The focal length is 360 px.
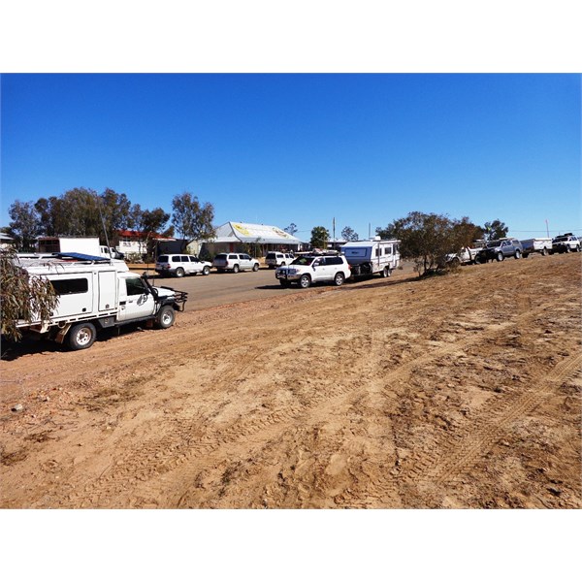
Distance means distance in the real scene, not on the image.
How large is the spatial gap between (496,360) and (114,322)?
8.69 m

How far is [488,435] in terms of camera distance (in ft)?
12.8

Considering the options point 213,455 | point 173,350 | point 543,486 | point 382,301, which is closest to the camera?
point 543,486

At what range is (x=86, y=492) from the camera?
10.8 ft

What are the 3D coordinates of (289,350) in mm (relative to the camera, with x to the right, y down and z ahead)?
(-30, 1229, 7488)

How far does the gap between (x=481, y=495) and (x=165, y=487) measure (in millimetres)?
2751

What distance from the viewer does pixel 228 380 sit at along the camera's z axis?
19.6 feet

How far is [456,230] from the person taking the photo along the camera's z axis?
19.9 metres

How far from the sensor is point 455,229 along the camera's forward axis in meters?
19.9

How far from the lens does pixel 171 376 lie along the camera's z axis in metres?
6.25

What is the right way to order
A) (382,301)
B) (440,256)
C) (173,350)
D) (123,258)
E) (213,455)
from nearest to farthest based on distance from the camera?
(213,455)
(173,350)
(382,301)
(440,256)
(123,258)

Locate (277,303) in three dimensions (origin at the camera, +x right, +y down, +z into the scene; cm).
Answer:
(-55, 51, 1524)

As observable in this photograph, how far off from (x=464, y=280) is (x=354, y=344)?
11381 mm

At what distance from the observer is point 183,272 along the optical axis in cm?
2952

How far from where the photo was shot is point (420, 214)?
20.3 m

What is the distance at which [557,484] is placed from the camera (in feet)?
10.2

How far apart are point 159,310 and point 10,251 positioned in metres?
7.18

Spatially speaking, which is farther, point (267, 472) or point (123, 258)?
point (123, 258)

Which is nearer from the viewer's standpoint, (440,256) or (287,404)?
(287,404)

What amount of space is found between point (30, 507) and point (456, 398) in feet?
15.6

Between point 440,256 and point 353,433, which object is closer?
point 353,433

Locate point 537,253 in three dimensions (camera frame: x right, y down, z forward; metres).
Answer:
(26.86, -4.06, 39.56)

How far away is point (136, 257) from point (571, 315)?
45408mm
